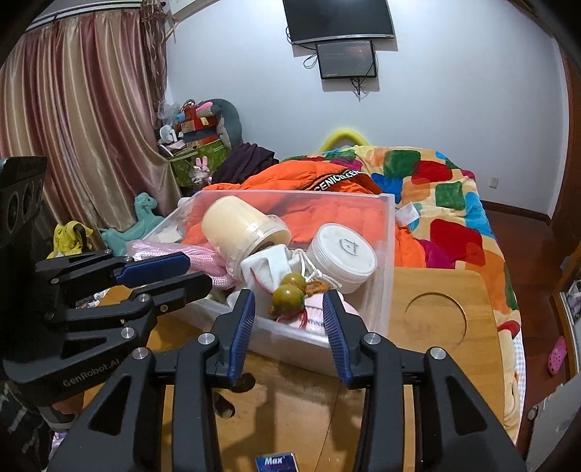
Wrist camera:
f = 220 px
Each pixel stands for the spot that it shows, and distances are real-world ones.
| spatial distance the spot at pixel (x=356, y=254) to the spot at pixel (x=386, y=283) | 72 mm |
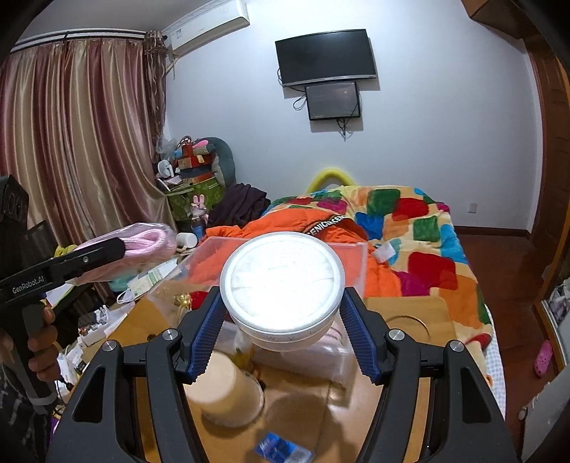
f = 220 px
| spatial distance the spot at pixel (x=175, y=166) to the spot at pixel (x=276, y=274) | 2037 mm |
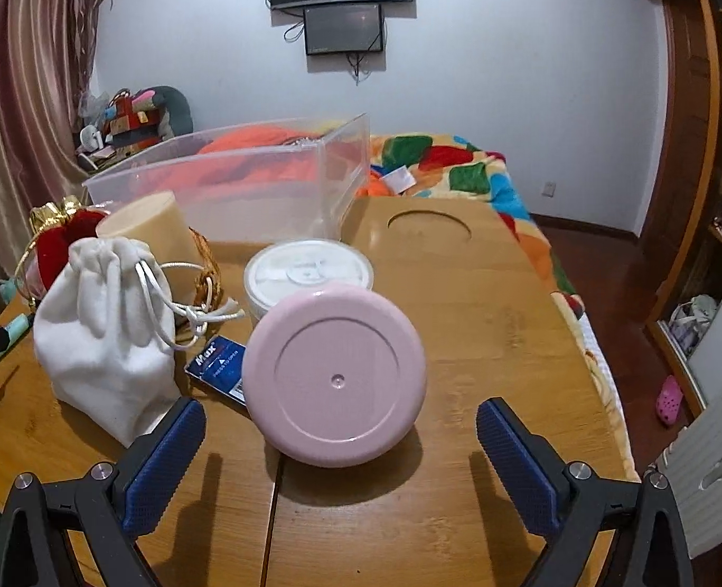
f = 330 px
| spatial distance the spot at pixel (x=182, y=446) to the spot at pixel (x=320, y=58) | 1837 mm |
